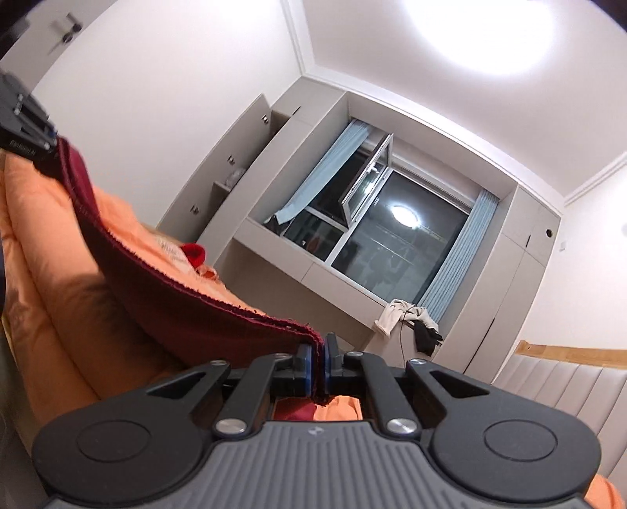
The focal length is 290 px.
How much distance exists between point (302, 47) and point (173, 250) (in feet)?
7.571

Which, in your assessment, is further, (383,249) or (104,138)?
(383,249)

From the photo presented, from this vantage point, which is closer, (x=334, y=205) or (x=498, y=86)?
(x=498, y=86)

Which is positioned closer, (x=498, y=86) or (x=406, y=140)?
(x=498, y=86)

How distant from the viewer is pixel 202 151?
2140 millimetres

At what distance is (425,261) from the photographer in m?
2.924

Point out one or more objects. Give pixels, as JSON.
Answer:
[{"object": "dark red garment", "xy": [165, 282]}]

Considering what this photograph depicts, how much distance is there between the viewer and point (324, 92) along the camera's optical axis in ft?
8.016

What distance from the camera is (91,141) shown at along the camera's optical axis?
1.250 meters

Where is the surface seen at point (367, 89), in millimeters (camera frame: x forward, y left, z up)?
(2365, -474, 1749)

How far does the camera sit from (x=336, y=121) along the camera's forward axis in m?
2.622

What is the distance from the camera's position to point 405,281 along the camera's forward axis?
9.550 feet

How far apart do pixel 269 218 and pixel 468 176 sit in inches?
77.22

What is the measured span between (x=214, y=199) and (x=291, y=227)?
842 mm

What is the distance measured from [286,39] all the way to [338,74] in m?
0.674

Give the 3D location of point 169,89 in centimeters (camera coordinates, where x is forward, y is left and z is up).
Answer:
(150.6, 101.8, 125.5)

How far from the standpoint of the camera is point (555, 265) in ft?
5.783

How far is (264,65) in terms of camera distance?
80.80 inches
